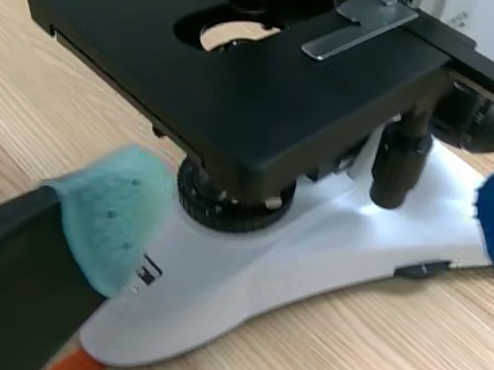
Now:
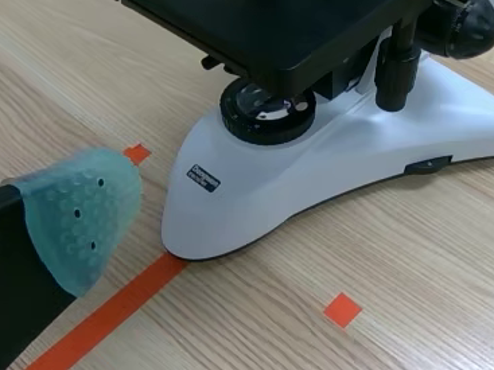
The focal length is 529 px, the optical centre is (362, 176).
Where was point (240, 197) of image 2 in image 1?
[183, 295]
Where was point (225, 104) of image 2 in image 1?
[184, 174]
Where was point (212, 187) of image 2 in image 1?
[150, 278]
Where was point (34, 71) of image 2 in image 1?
out of view
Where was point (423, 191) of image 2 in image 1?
[412, 300]
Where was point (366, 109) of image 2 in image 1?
[357, 199]
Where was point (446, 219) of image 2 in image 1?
[435, 339]
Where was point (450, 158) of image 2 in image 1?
[448, 263]
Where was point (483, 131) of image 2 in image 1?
hidden
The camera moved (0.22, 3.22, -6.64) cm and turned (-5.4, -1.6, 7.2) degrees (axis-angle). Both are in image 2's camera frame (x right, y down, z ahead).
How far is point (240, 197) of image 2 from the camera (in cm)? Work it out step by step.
In image 1: (183, 295)
Lens distortion: small
Without the rotation = (183, 295) rotated by (5.4, 1.6, -7.2) degrees = (215, 263)
Shift in y = 263 - 197 = 66 px
Pixels from centre = 263 - 176 = 87 px
Depth = (focal length * move down - pixels from centre * move ahead) / shift = (529 * 3.22 - 87 * (-6.64)) / 66 = (1703.38 - (-577.68)) / 66 = 2281.06 / 66 = 34.6 cm
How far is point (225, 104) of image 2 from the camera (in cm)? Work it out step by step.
In image 1: (184, 174)
Lens distortion: small
Without the rotation = (184, 174) rotated by (5.4, 1.6, -7.2) degrees = (198, 146)
Shift in y = 146 - 104 = 42 px
Pixels from centre = 146 - 176 = -30 px
Depth = (focal length * move down - pixels from centre * move ahead) / shift = (529 * 3.22 - (-30) * (-6.64)) / 42 = (1703.38 - 199.2) / 42 = 1504.18 / 42 = 35.8 cm
